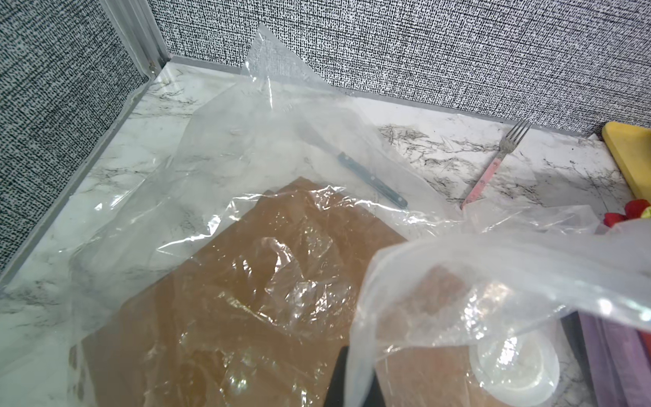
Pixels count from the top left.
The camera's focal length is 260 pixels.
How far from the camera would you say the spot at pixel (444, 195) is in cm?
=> 34.5
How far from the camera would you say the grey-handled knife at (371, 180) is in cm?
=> 34.1
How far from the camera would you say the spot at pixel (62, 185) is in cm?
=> 36.4
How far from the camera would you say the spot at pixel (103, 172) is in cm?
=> 32.5
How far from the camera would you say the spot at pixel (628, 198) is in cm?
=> 36.8
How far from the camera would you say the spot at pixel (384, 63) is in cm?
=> 43.2
